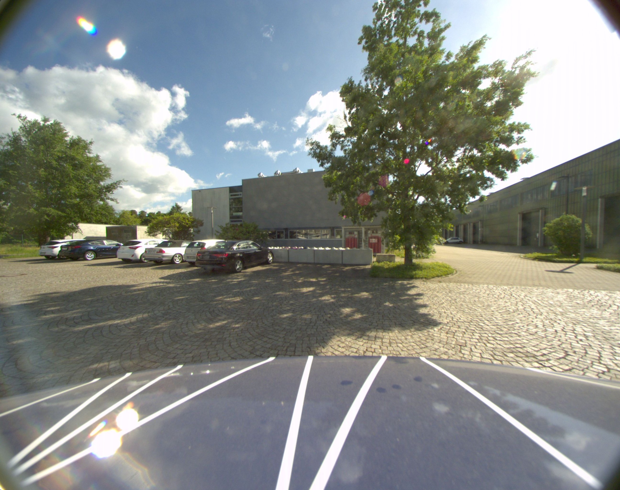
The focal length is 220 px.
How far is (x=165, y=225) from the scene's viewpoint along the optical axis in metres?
21.1

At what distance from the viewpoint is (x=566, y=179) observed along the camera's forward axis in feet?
84.7

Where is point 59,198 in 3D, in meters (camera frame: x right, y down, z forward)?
(-23.82, -4.65, 20.64)

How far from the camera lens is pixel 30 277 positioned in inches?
381

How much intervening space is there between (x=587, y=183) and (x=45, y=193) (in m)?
51.2

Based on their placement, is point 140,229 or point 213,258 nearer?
point 213,258

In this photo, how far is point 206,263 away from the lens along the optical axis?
8.95 m

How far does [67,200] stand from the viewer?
18125 millimetres

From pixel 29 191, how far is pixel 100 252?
731 cm

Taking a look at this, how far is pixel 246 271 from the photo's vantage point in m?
10.6

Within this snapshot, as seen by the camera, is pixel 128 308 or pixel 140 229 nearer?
pixel 128 308

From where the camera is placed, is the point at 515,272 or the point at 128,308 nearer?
the point at 128,308

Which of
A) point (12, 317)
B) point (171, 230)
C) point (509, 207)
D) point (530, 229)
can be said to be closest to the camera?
point (12, 317)

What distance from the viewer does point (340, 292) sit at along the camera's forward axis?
22.1 feet

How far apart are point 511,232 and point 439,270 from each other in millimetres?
39101

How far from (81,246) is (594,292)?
25151 millimetres

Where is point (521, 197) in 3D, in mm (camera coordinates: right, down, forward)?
(32907, -7734, 34015)

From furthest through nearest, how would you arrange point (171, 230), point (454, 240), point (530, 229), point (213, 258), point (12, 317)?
point (454, 240)
point (530, 229)
point (171, 230)
point (213, 258)
point (12, 317)

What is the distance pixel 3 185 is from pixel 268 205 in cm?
1952

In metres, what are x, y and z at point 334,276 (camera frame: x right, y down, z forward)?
(0.98, 1.22, 9.22)

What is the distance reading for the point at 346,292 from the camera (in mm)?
6619

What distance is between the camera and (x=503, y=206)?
3907 centimetres

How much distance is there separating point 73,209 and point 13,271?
11035 millimetres
